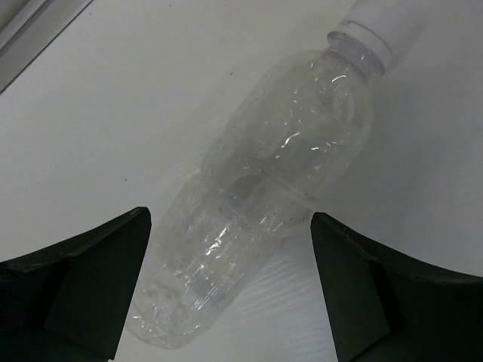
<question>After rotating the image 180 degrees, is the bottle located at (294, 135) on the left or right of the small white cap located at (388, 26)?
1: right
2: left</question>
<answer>1</answer>
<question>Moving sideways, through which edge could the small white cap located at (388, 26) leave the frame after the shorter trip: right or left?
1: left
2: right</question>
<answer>2</answer>
